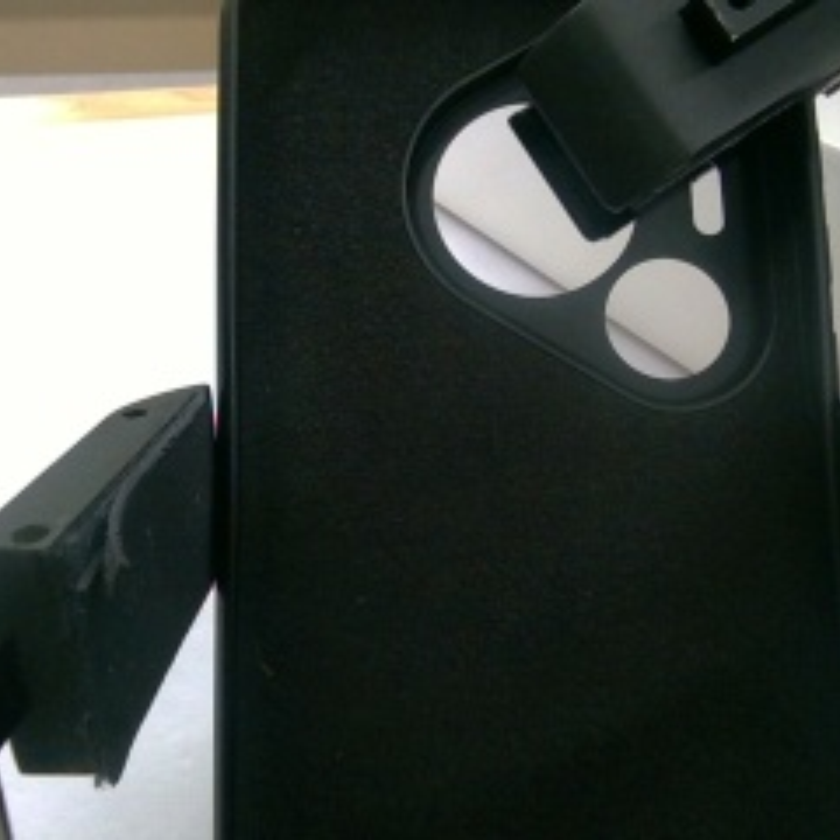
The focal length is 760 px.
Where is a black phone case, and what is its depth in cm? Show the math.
Location: (540, 624)
Endpoints: (222, 420), (831, 420)
Apparent size = 831 - 222 = 609 px
Physical size ≈ 7.5 cm
Depth = focal length × physical size / apparent size = 760 × 7.5 / 609 = 9.4 cm
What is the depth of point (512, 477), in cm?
9.3
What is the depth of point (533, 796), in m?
0.083
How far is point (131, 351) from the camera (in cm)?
24.2
